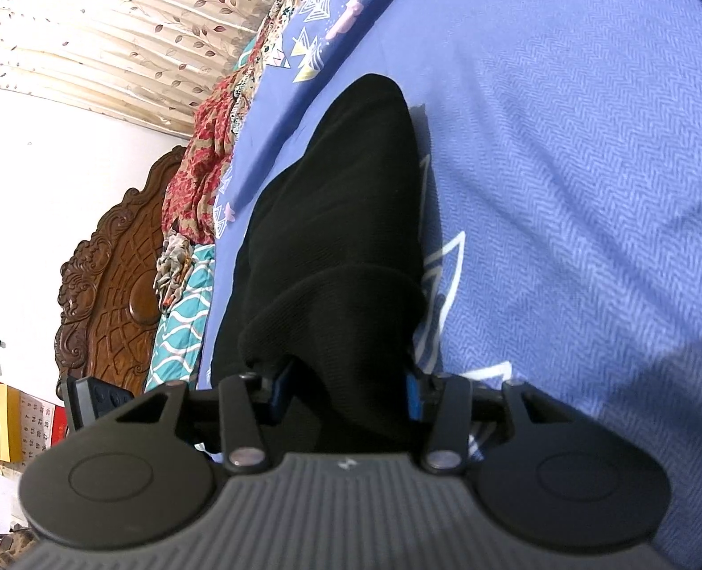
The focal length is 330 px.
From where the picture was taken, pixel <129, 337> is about 0.966m away.
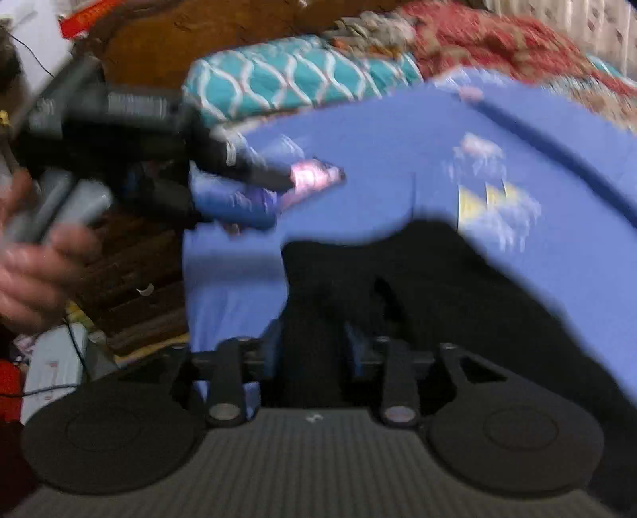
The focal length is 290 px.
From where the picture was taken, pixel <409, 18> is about 0.618m away.
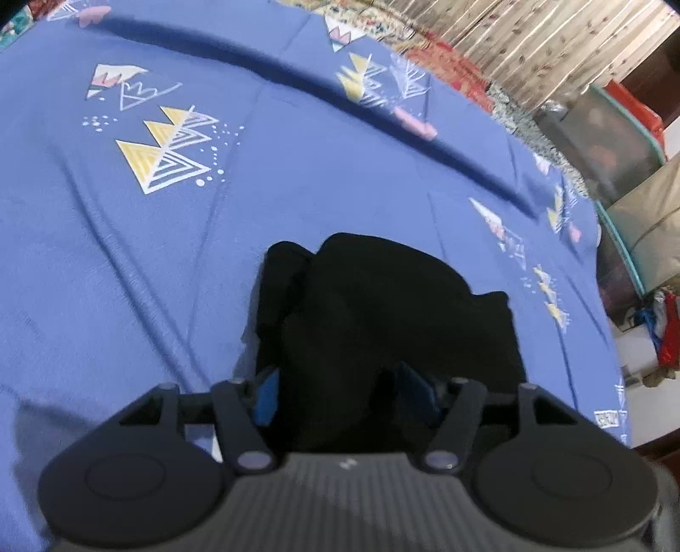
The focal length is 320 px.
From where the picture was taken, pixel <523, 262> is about 0.476m away.
